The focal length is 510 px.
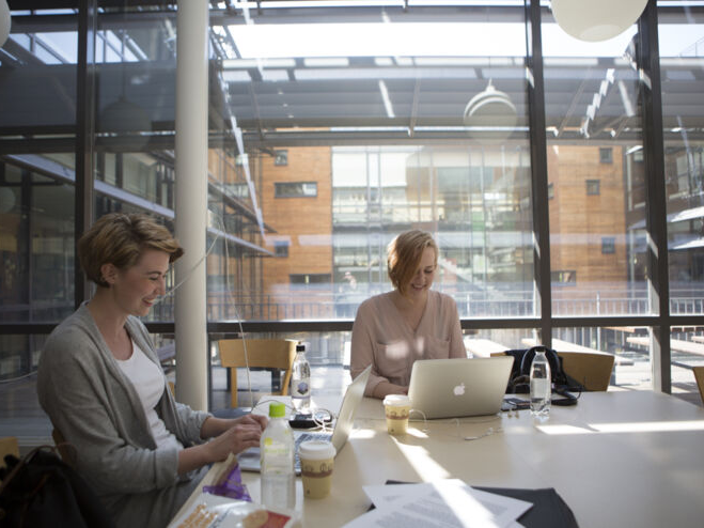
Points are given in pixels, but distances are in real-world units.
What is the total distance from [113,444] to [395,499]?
0.76 meters

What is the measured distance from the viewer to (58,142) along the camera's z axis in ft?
11.6

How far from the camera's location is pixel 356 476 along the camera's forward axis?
1.27m

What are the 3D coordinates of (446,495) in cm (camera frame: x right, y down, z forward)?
(20, 50, 112)

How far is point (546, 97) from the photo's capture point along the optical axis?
3722 mm

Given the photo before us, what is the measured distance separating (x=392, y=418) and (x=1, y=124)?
357 cm

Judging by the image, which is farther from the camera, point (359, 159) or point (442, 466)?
point (359, 159)

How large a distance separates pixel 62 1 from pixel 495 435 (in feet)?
12.9

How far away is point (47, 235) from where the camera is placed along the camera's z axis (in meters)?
3.48

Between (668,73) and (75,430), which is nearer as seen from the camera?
(75,430)

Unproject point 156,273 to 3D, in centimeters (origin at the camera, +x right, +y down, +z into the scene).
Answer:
(-62, 3, 161)

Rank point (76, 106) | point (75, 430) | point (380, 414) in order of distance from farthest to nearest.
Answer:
1. point (76, 106)
2. point (380, 414)
3. point (75, 430)

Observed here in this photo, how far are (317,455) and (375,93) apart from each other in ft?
10.2

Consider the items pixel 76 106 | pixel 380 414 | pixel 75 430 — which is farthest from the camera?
pixel 76 106

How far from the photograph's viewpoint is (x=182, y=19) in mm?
3139

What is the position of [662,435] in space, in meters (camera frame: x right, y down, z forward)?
(0.96, 0.53, 1.62)

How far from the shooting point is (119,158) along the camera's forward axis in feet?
11.7

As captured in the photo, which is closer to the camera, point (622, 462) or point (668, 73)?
point (622, 462)

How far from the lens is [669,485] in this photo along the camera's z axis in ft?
4.05

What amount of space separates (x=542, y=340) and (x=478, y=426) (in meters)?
2.01

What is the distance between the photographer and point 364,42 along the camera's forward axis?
370 cm

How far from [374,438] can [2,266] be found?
10.2 feet

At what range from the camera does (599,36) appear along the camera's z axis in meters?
2.58
